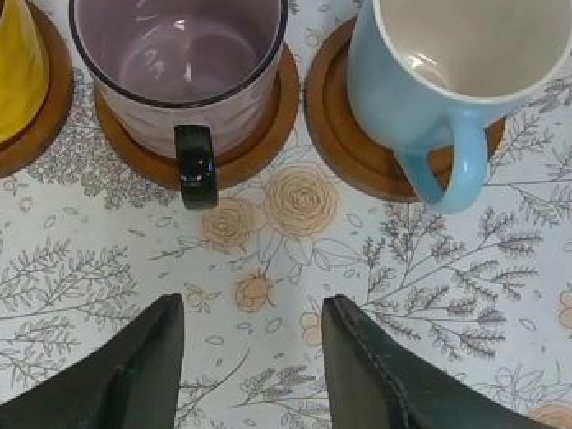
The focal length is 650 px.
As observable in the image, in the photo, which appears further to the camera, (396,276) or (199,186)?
(396,276)

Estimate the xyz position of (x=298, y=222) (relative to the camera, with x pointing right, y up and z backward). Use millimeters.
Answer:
(6, -5, -344)

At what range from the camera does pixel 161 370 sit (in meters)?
0.114

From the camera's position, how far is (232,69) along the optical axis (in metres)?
0.341

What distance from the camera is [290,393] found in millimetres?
325

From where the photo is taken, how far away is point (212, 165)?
0.852 feet

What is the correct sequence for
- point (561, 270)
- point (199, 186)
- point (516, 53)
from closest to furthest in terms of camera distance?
point (199, 186) → point (516, 53) → point (561, 270)

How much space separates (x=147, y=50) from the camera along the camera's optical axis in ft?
1.112

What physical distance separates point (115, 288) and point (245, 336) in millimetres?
71

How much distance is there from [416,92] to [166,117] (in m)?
0.099

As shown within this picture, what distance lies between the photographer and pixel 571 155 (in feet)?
1.204

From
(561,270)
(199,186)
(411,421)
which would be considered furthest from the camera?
(561,270)

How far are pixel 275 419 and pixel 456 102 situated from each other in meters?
0.178

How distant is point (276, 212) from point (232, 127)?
66 millimetres

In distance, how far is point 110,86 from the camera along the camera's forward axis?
0.820 ft

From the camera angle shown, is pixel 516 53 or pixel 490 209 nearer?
pixel 516 53

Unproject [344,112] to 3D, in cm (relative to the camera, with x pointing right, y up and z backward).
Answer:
(3.1, 5.4, -34.8)

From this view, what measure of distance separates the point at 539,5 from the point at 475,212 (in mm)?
119

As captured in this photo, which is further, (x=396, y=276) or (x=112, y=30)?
(x=396, y=276)

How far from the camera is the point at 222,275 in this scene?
0.334 metres

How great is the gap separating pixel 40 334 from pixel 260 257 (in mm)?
119

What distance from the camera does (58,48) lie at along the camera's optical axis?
0.340 meters

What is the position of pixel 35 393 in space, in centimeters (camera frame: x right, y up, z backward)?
(-3.5, -2.5, -8.8)
